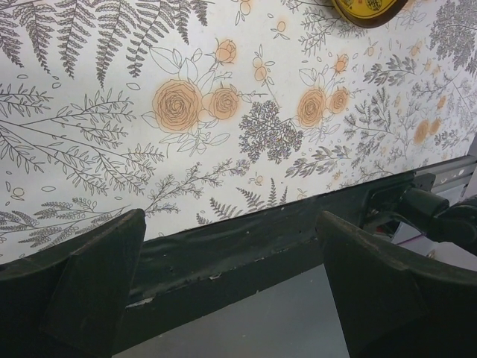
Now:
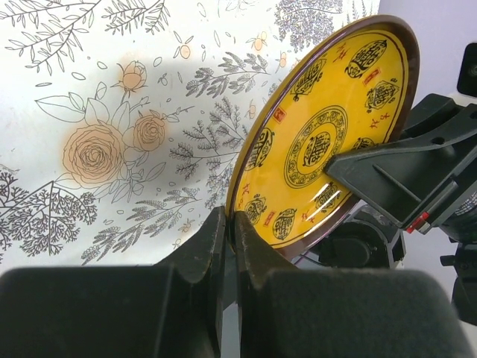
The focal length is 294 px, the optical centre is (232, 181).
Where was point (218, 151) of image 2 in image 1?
[369, 126]
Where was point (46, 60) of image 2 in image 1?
[309, 48]
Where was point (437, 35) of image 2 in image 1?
out of view
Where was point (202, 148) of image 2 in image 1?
[361, 120]
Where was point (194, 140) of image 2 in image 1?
[358, 113]
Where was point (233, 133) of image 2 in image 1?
[381, 114]
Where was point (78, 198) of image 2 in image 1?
[296, 132]
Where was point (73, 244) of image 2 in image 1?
[285, 161]
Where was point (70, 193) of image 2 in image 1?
[294, 128]
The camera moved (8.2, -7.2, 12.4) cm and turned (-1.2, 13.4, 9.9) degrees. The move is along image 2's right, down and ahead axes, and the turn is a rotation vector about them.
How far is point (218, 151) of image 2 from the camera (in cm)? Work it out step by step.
In image 1: (369, 126)
Lens distortion: small
Corrected for the turn = (369, 126) rotated by (1.2, -13.4, -9.9) degrees = (282, 108)
Parallax in x = 282 - 218 = 64 px
Pixels from centre = 282 - 232 = 50 px
Depth = (focal length * move right - pixels from centre * move ahead) / parallax = (294 * 8.2 - 50 * 12.4) / 64 = (2410.8 - 620) / 64 = 1790.8 / 64 = 28.0 cm
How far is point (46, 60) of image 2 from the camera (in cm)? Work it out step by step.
In image 1: (309, 48)
Lens distortion: small
Corrected for the turn = (309, 48) rotated by (1.2, -13.4, -9.9) degrees = (215, 39)
Parallax in x = 215 - 46 = 169 px
Pixels from centre = 215 - 232 = -17 px
Depth = (focal length * move right - pixels from centre * move ahead) / parallax = (294 * 8.2 - (-17) * 12.4) / 169 = (2410.8 - (-210.8)) / 169 = 2621.6 / 169 = 15.5 cm
